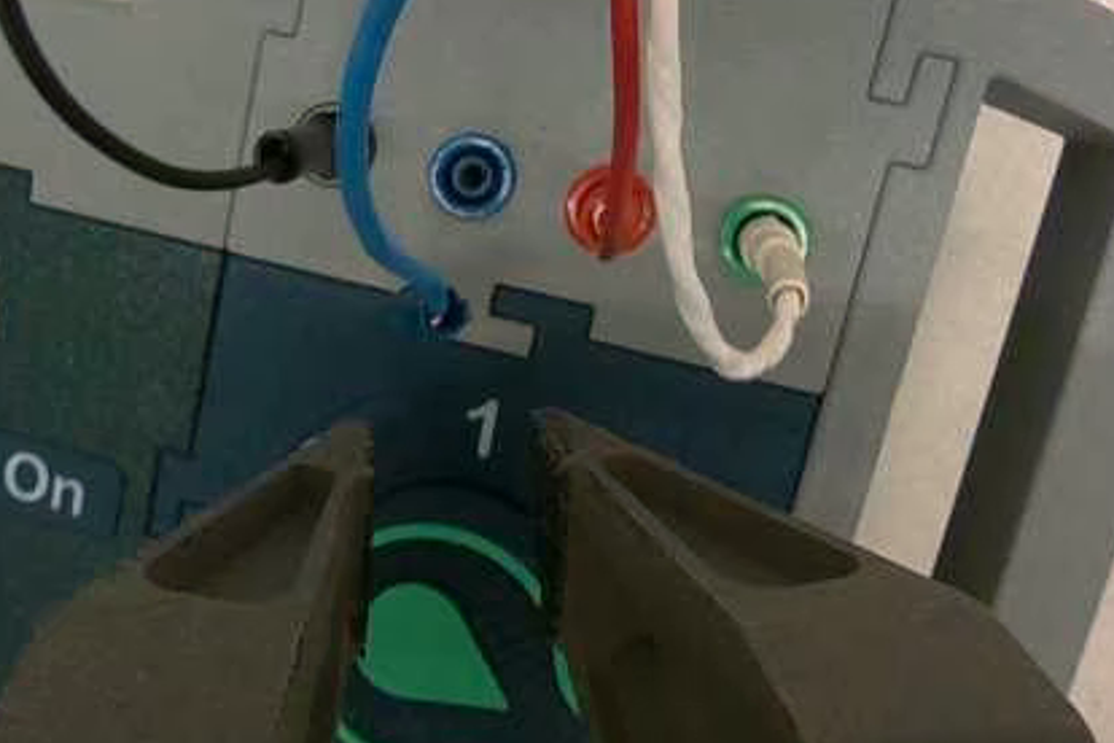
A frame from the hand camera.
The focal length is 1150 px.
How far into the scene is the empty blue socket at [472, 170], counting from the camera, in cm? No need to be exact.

Roughly 18 centimeters.

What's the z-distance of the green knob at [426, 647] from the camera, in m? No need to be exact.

Roughly 0.17 meters.

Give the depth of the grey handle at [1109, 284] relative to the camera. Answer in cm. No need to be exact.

Roughly 17 centimeters.

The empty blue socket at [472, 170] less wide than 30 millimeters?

Yes.

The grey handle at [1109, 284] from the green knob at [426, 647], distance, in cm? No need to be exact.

Roughly 11 centimeters.

